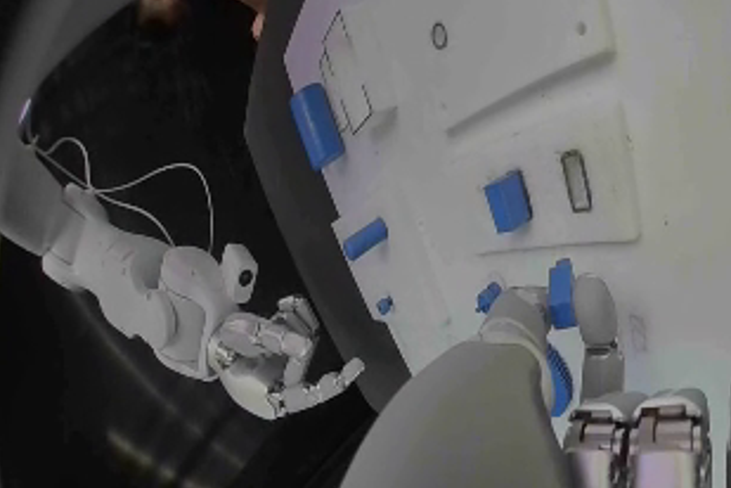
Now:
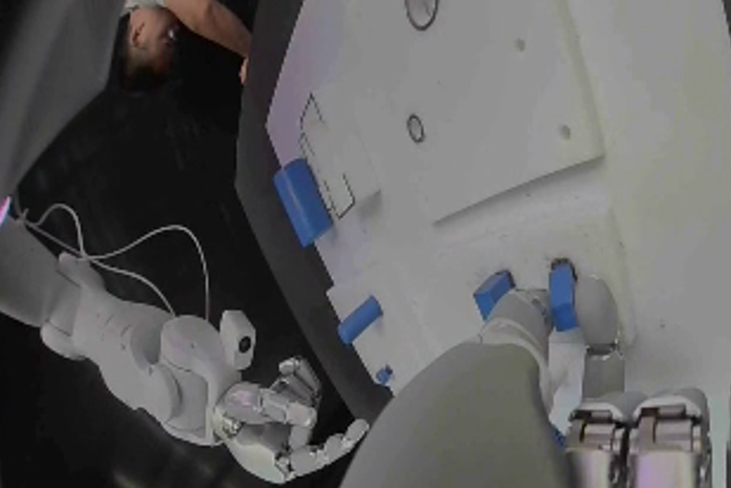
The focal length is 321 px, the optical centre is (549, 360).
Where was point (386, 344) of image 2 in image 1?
[390, 271]
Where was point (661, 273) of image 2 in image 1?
[666, 168]
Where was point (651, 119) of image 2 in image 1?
[660, 21]
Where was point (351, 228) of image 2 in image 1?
[362, 151]
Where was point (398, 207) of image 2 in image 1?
[413, 121]
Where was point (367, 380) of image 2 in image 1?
[366, 316]
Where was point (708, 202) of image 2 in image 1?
[711, 96]
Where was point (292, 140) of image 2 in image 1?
[311, 65]
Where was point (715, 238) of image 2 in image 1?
[718, 131]
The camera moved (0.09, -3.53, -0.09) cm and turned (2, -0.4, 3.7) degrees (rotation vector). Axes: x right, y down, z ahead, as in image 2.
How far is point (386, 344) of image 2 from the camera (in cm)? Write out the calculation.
In image 1: (390, 271)
Lens distortion: too large to triangulate
Estimated depth ≈ 27.1 cm
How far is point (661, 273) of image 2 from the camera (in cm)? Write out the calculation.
In image 1: (666, 168)
Lens distortion: too large to triangulate
Estimated depth ≈ 12.3 cm
